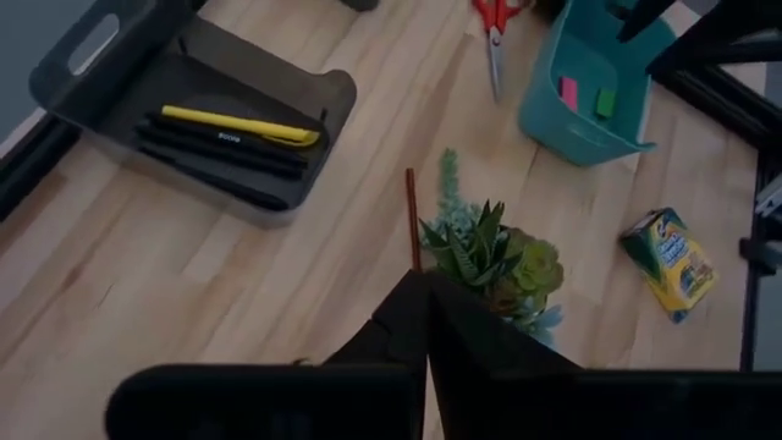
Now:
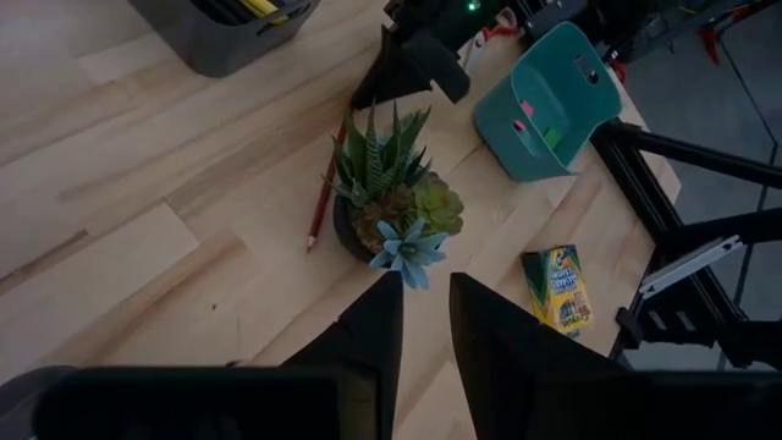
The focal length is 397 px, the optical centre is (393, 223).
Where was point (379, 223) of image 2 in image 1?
hidden
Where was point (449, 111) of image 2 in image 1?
[496, 133]
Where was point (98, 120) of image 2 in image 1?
[221, 317]
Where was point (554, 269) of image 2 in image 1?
[659, 243]
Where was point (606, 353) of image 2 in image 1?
[742, 294]
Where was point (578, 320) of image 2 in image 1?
[703, 283]
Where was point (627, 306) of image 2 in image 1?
[748, 234]
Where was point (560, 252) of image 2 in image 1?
[659, 223]
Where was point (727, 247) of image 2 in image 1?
out of view
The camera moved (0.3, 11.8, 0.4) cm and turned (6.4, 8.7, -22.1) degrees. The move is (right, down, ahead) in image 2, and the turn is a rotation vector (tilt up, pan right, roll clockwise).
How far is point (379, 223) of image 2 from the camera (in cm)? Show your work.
Same point in image 1: hidden, so can't triangulate
Depth ≈ 28.3 cm
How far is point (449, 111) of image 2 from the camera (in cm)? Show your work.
Same point in image 1: (496, 133)
Lens distortion: small
Corrected for the turn = (496, 133) rotated by (-6.4, -8.7, 22.1) degrees = (451, 212)
Disparity in y = 212 - 111 = 101 px
Pixels from centre = 212 - 223 = -11 px
Depth = (focal length · move down - pixels from centre · move ahead) / disparity = (397 · 11.8 - (-11) · 0.4) / 101 = (4684.6 - (-4.4)) / 101 = 4689 / 101 = 46.4 cm
